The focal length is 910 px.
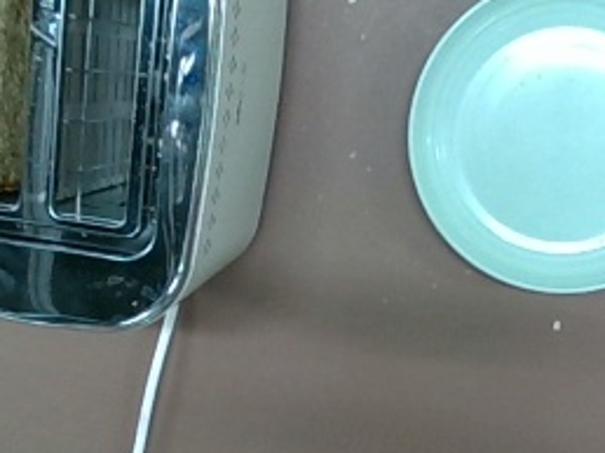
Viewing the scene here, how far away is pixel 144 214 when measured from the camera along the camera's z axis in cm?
44.2

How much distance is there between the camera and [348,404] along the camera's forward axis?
63.0cm

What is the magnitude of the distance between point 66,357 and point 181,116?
29.1 cm

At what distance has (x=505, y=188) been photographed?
58.4 cm

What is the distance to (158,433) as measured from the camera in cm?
65.7

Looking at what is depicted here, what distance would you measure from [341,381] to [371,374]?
0.022 metres

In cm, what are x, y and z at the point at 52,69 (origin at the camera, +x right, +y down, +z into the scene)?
(-11.3, -7.1, 43.7)

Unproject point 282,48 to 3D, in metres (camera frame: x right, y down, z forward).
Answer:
(-0.011, -0.111, 0.586)

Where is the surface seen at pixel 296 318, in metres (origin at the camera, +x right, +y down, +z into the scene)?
(-0.003, 0.063, 0.627)

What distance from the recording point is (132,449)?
660 mm

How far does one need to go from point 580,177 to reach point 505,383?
0.150 metres

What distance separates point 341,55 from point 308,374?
217mm

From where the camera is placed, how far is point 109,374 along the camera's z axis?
656 millimetres

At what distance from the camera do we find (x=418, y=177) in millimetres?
577

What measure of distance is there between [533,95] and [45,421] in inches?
16.18

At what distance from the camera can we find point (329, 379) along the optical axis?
630 mm

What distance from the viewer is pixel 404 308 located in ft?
2.013

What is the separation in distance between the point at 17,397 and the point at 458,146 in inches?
14.20
